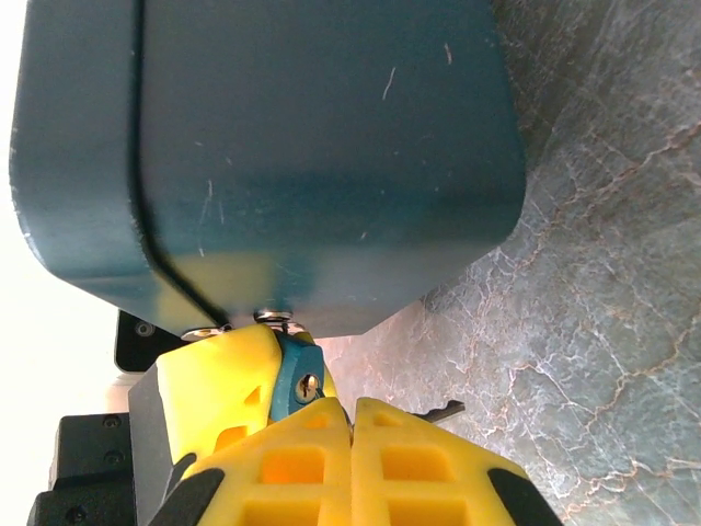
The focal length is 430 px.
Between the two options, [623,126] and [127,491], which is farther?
[127,491]

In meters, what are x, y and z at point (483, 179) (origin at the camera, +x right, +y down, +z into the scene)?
(0.019, -0.012, 0.064)

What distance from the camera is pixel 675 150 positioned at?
0.08 meters

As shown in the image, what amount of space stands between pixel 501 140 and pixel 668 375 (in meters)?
0.07

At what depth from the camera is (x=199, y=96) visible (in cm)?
6.3

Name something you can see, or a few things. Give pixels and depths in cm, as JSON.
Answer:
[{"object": "dark teal box", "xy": [307, 141], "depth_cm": 6.3}, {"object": "small blue padlock", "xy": [291, 378], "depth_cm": 11.7}]

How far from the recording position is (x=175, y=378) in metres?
0.12

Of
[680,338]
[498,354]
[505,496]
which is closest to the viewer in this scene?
[505,496]

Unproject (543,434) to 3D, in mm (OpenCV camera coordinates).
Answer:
(59, 55, 133)

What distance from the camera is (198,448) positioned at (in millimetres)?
110

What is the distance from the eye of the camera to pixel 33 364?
67.5 centimetres

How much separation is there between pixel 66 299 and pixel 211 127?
81.3 cm

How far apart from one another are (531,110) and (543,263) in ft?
0.14

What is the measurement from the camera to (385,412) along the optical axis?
8.4 centimetres

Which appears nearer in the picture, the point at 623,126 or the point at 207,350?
the point at 623,126

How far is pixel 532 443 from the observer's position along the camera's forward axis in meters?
0.14

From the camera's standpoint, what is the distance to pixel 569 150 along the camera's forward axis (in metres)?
0.10

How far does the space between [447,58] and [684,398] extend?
8.4 centimetres
